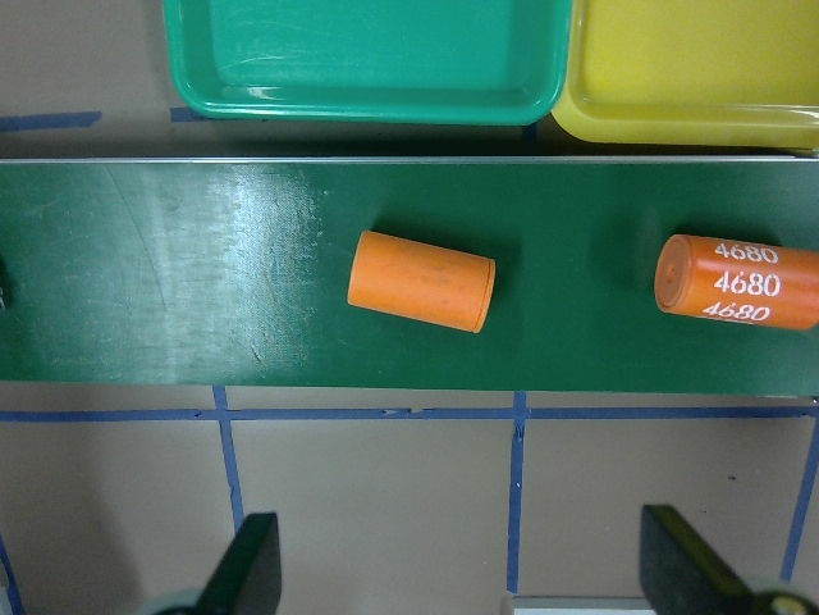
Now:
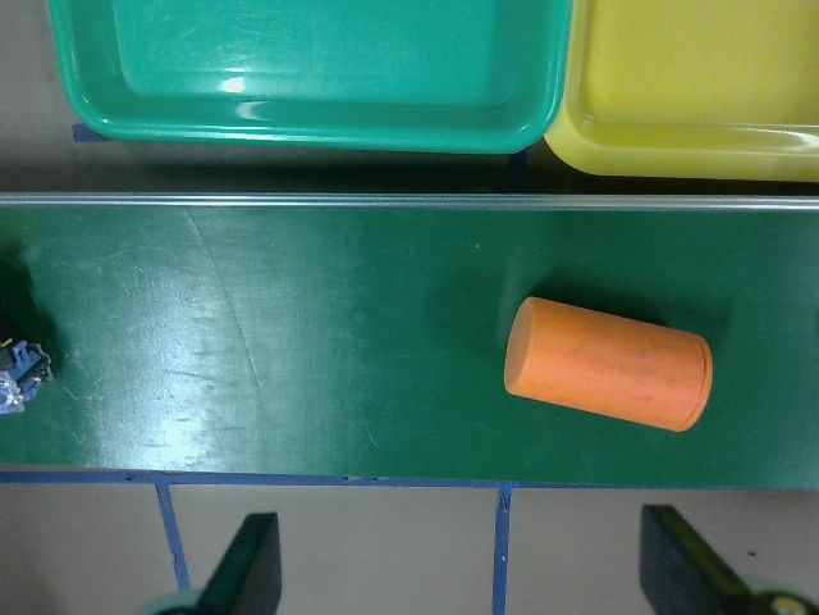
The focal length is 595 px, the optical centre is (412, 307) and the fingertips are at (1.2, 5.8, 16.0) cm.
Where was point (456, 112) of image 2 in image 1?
[480, 94]
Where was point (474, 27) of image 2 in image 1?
[495, 29]
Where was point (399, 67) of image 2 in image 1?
[437, 60]
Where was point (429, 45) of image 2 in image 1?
[460, 43]
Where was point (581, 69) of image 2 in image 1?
[579, 61]
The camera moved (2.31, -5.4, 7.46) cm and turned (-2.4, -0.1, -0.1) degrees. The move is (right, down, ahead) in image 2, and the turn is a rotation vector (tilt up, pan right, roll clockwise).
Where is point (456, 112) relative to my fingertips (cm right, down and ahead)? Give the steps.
Match in image 1: (480, 94)
Lens distortion: small
Corrected for the turn = (480, 94) rotated by (2.4, 0.1, 0.1) degrees = (483, 66)
Parallax in y = 66 - 112 = -46 px
Pixels from centre = 66 - 307 = -241 px
Depth = (focal length * move down - pixels from centre * move ahead) / parallax = (595 * (-5.4) - (-241) * 7.46) / (-46) = (-3213 - (-1797.86)) / (-46) = -1415.14 / (-46) = 30.8 cm
Right of the camera = (x - centre x) * depth / focal length = (456 - 412) * 30.8 / 595 = 2.3 cm
Down from the camera = (y - centre y) * depth / focal length = (112 - 307) * 30.8 / 595 = -10.1 cm
From the fingertips = (right, down, depth) - fingertips = (2.3, -10.1, 30.8) - (1.2, 5.8, 16.0) = (1.1, -15.9, 14.8) cm
Would closing now pinch that exact spot? no
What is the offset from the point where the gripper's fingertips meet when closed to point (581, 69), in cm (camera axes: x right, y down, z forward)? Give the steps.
Match in image 1: (579, 61)
Lens distortion: small
Corrected for the turn = (579, 61) rotated by (2.4, 0.1, 0.1) degrees = (584, 31)
Parallax in y = 31 - 69 = -38 px
Pixels from centre = 31 - 307 = -276 px
Depth = (focal length * move down - pixels from centre * move ahead) / parallax = (595 * (-5.4) - (-276) * 7.46) / (-38) = (-3213 - (-2058.96)) / (-38) = -1154.04 / (-38) = 30.4 cm
Right of the camera = (x - centre x) * depth / focal length = (581 - 412) * 30.4 / 595 = 8.6 cm
Down from the camera = (y - centre y) * depth / focal length = (69 - 307) * 30.4 / 595 = -12.2 cm
From the fingertips = (right, down, depth) - fingertips = (8.6, -12.2, 30.4) - (1.2, 5.8, 16.0) = (7.4, -18.0, 14.4) cm
Would closing now pinch that exact spot? no
